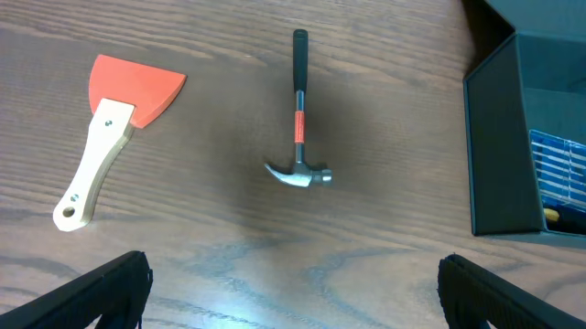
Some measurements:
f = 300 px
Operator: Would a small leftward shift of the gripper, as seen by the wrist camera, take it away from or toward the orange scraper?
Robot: toward
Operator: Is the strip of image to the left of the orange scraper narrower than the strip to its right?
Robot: yes
